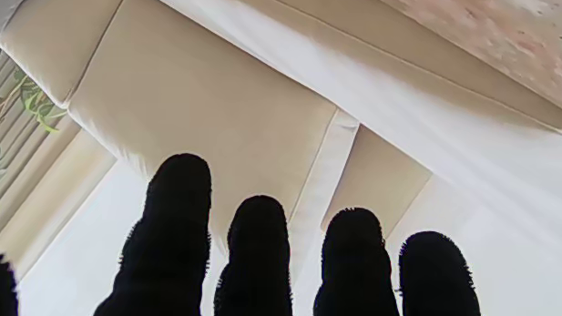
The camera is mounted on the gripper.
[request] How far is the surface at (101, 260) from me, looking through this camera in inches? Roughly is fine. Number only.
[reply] 25
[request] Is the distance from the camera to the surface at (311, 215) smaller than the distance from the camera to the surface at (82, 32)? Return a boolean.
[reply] True
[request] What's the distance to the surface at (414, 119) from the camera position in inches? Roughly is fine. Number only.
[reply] 22
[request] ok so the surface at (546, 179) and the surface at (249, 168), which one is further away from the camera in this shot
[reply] surface at (249, 168)
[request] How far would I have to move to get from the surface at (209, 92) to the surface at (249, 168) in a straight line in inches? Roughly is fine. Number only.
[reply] 5
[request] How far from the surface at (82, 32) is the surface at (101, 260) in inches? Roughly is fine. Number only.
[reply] 13
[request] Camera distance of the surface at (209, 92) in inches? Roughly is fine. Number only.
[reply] 25
